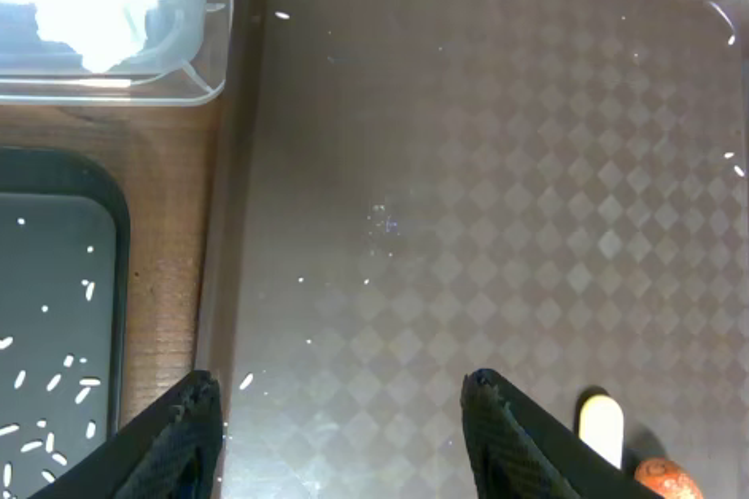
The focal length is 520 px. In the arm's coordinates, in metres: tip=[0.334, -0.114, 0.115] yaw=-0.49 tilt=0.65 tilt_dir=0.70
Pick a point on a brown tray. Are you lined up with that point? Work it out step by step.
Brown tray: pixel (504, 194)
Spot straight below the gripper: (255, 335)
Gap right in the picture: about 0.116 m
Gap up in the picture: about 0.064 m
Picture right, in the arm's axes = (cos(yaw), sin(yaw)) = (cos(-0.49), sin(-0.49)) = (0.882, -0.471)
Picture up, in the arm's axes = (-sin(yaw), cos(yaw)) = (0.471, 0.882)
Move = gap right * picture right + gap up * picture up = 0.116 * (0.882, -0.471) + 0.064 * (0.471, 0.882) = (0.132, 0.002) m
Goal = tip + move = (0.334, -0.114) + (0.132, 0.002) = (0.466, -0.112) m
Length of the move = sqrt(0.132^2 + 0.002^2) = 0.132 m
Lined up (within 0.02 m)? 0.132 >= 0.02, so no
